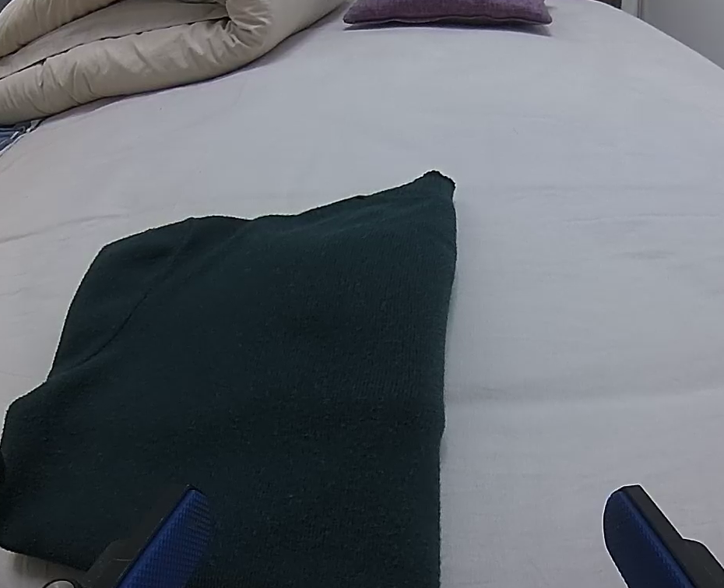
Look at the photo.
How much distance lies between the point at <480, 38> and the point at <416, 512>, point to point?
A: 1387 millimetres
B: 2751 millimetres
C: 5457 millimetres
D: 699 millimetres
D
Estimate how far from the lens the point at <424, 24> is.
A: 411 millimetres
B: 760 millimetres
B
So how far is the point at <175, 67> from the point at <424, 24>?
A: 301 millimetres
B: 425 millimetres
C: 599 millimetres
B
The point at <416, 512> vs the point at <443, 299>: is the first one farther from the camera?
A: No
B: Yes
A
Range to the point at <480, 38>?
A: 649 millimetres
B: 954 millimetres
A
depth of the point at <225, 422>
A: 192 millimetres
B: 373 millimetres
A
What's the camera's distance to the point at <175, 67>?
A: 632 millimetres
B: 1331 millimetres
A
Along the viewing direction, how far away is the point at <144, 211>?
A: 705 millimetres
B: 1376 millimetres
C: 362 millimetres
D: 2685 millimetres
C
